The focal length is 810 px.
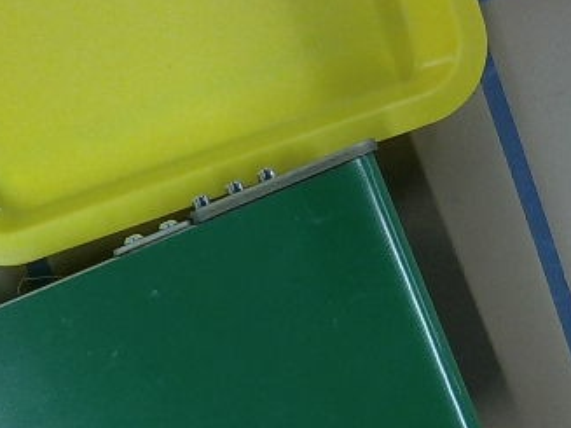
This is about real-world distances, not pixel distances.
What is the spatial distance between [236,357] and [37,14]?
0.184 m

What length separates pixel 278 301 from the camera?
0.324m

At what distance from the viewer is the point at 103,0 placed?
38.2 centimetres

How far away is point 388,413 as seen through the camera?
32.8 cm

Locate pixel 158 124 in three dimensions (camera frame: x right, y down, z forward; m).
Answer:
(-0.060, -0.042, 0.384)

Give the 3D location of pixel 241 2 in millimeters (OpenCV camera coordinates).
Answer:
(-21, -99, 393)

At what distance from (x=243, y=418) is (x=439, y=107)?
167mm

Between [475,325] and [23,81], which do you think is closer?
[23,81]

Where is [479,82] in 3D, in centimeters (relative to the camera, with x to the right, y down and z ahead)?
(9.5, -6.4, 41.3)

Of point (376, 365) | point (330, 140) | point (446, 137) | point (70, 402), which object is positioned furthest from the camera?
point (446, 137)

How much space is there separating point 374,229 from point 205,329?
0.260 ft

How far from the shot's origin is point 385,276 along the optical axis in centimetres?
33.1

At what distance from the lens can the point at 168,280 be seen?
31.7cm

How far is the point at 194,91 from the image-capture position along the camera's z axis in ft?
1.272

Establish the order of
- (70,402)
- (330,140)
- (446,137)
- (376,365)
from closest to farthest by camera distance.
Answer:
(70,402)
(376,365)
(330,140)
(446,137)

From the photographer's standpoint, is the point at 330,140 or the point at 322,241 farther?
the point at 330,140

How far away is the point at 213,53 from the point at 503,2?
0.479 feet

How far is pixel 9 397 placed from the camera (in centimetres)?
30.4

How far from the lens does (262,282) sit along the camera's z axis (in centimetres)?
32.3

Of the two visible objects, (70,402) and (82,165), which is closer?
(70,402)

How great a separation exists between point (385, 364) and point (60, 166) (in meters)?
0.173

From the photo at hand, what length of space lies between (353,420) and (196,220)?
0.337 feet

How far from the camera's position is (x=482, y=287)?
0.411 meters
